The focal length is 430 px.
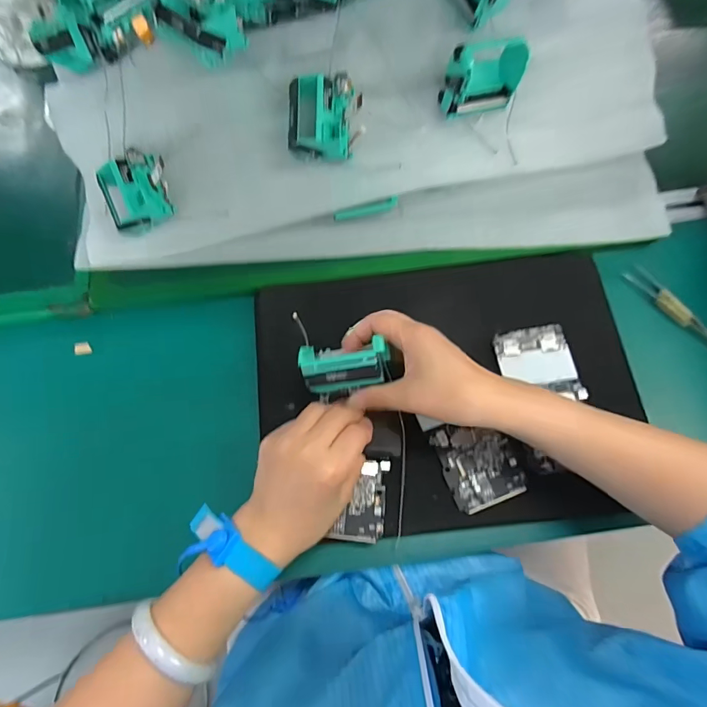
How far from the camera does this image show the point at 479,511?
362 mm

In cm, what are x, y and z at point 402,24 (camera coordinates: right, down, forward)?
(4.6, -31.5, 41.7)

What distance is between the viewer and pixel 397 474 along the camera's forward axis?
367 millimetres

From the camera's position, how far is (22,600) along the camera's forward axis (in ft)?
3.035

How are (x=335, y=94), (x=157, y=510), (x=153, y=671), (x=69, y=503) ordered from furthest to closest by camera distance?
(x=157, y=510) → (x=69, y=503) → (x=335, y=94) → (x=153, y=671)

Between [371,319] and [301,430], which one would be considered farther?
[371,319]

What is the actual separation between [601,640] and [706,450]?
14.7cm

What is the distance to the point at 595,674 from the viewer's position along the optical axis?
0.814 ft

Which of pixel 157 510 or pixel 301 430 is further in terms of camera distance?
pixel 157 510

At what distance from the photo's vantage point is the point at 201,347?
0.918 metres

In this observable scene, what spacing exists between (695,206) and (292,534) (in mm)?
556

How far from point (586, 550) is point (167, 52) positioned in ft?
2.440

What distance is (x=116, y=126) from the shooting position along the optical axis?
0.416m

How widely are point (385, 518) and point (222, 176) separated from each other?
0.366 meters

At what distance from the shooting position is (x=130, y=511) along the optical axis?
1094mm

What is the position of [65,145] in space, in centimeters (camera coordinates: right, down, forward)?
(-29.5, -21.3, 43.3)

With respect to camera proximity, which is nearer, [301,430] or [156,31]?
[301,430]

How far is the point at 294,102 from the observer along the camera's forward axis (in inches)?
15.11

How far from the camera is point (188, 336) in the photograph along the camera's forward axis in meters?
0.902

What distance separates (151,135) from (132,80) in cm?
5.1

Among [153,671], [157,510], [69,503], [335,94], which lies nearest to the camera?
[153,671]

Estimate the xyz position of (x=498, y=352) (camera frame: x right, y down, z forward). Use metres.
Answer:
(0.137, -0.001, 0.411)

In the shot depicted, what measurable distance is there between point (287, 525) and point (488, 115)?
417mm
